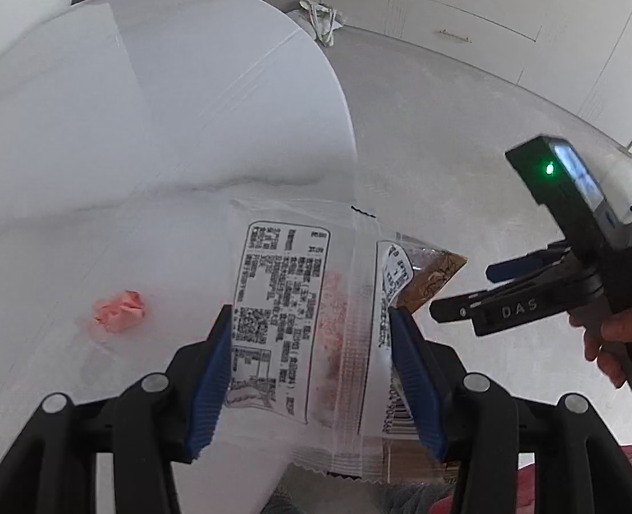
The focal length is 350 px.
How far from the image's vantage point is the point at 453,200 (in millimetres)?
1200

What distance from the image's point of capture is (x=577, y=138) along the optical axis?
1390 millimetres

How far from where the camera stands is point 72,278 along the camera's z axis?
0.27m

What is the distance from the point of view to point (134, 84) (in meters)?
0.39

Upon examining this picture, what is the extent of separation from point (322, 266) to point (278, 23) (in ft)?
1.64

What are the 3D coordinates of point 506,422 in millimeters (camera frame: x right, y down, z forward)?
(40, 36, 60)

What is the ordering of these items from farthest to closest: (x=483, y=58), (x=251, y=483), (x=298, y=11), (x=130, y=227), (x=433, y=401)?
1. (x=298, y=11)
2. (x=483, y=58)
3. (x=130, y=227)
4. (x=251, y=483)
5. (x=433, y=401)

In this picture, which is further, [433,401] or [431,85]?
[431,85]

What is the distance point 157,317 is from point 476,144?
1.45m

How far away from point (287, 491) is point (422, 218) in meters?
0.96

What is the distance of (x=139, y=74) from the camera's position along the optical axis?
1.294 feet

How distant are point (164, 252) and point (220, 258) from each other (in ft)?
0.17

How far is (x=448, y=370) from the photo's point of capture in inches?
3.37

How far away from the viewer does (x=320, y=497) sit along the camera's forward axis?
794mm

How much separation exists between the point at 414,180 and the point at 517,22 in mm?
1044

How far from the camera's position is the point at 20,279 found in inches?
10.32

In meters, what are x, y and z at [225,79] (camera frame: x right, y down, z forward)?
(-0.112, -0.216, 0.380)

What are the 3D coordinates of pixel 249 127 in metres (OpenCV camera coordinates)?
(-0.069, -0.134, 0.342)

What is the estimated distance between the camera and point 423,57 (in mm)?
1605

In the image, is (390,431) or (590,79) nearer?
(390,431)

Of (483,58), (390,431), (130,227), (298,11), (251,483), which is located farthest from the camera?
(298,11)

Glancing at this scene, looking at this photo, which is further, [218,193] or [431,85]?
[431,85]

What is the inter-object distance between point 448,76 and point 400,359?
1846 mm
